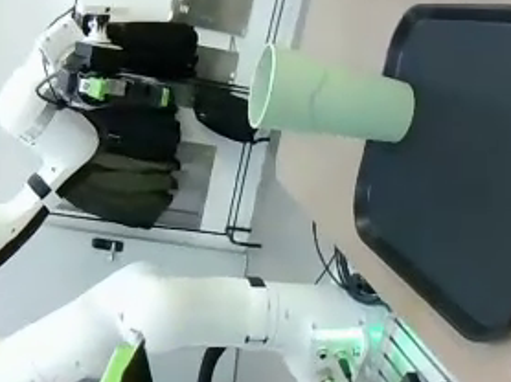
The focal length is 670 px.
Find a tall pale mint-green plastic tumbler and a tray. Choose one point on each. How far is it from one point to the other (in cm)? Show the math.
Tall pale mint-green plastic tumbler: at (300, 94), depth ≈ 63.0 cm
Tray: at (454, 201), depth ≈ 58.1 cm
Difference across the image ≈ 16.9 cm
Depth difference = 63.0 - 58.1 = 4.9 cm
Distance = √(difference across the image² + depth difference²) = √(16.9² + 4.9²) = 17.6 cm
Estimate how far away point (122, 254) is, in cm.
433.4
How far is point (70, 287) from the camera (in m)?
4.255
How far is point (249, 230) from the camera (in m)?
4.585
